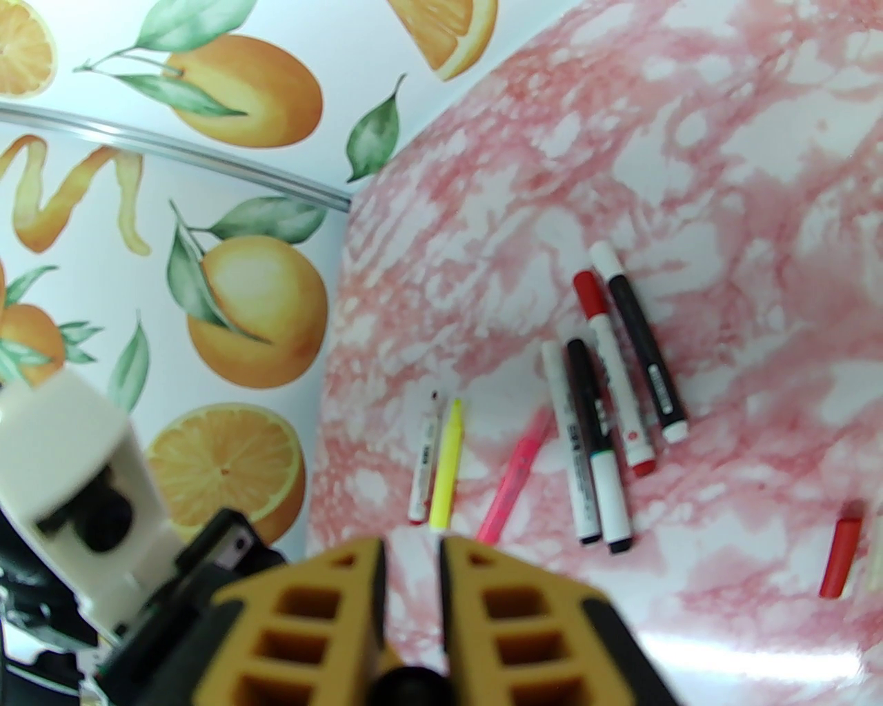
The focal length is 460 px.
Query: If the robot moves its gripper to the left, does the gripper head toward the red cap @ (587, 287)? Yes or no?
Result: No
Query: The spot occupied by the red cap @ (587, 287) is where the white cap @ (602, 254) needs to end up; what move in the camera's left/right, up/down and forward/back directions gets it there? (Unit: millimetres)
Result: Left: 10 millimeters, down: 23 millimeters, forward: 6 millimeters
